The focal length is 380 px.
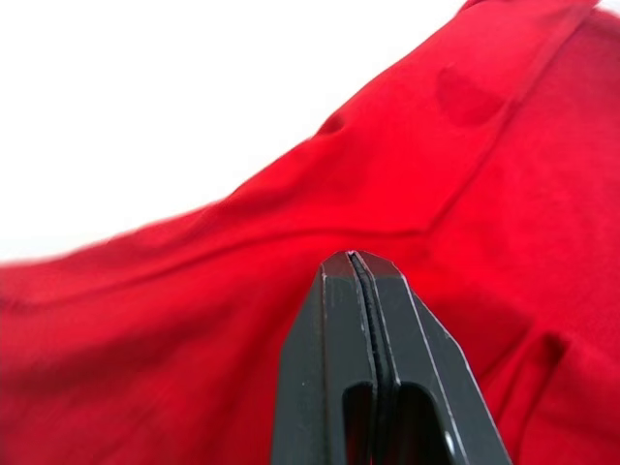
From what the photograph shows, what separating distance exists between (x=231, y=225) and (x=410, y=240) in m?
0.05

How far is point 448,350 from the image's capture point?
62 mm

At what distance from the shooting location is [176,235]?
0.342 feet

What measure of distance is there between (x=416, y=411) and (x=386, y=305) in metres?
0.02

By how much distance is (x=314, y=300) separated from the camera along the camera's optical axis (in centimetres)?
7.1

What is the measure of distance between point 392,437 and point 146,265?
0.242ft

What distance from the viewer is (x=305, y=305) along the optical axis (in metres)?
0.07

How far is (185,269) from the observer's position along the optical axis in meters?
0.10

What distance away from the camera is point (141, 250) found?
4.03 inches

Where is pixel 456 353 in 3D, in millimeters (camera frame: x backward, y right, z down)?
(-62, 24, 20)

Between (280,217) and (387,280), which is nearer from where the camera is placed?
(387,280)

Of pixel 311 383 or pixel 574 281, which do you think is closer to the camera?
pixel 311 383

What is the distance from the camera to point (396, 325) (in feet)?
0.21

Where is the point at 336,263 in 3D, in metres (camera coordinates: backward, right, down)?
(-0.078, 0.005, 0.007)

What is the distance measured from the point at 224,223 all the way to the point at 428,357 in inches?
2.67

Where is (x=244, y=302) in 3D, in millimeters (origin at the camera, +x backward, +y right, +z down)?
(-95, -16, 18)

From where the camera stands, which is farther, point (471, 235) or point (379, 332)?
point (471, 235)

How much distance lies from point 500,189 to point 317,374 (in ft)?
0.33

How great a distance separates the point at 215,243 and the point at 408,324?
6.0 centimetres

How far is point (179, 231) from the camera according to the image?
105mm

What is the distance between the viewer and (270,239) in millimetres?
108
